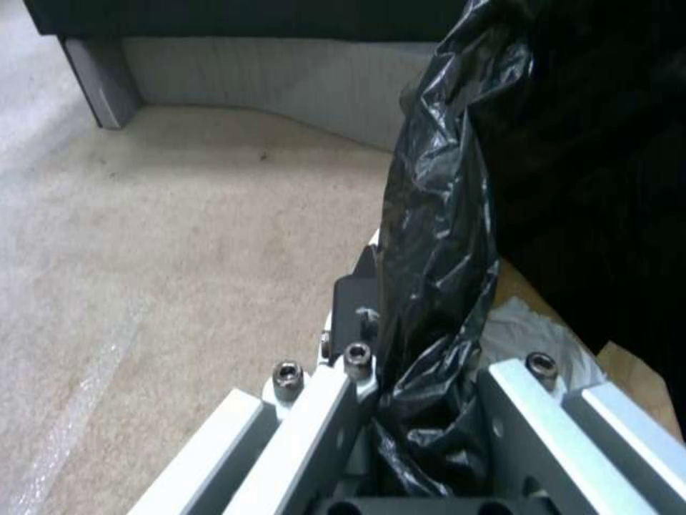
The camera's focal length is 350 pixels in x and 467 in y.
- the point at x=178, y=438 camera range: 41.4 cm
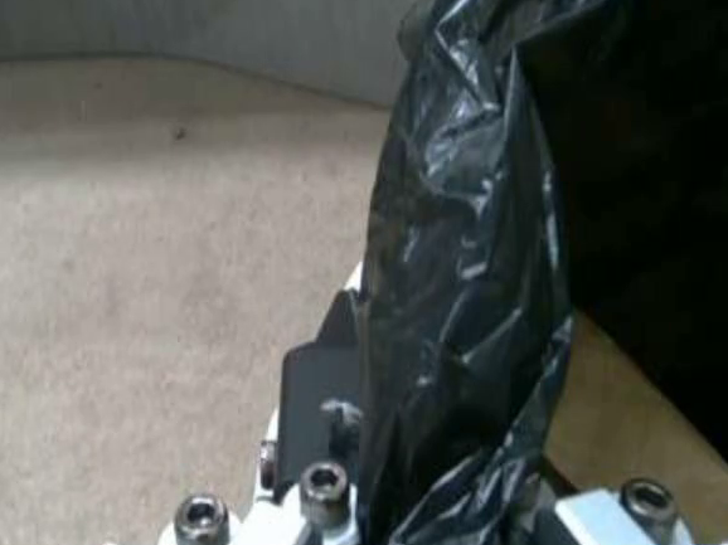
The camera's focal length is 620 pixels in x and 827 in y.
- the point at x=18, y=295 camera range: 59.5 cm
